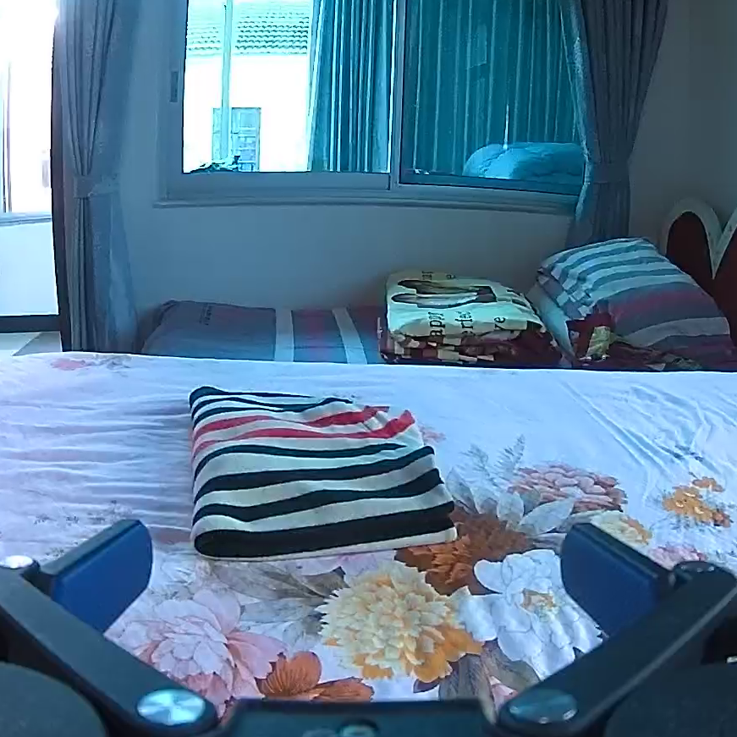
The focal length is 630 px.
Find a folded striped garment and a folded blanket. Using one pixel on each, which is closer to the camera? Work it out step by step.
Folded striped garment: pixel (313, 475), depth ~ 54.2 cm
Folded blanket: pixel (461, 315), depth ~ 179.3 cm
Comparison: 54.2 < 179.3
Closer to the camera: folded striped garment
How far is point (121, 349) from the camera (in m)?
2.139
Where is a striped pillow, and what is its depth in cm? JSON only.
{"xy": [630, 294], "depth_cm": 180.9}
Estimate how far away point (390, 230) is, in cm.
229.4
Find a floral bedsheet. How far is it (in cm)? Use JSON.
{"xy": [673, 433], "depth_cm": 75.6}
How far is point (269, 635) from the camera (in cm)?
40.6
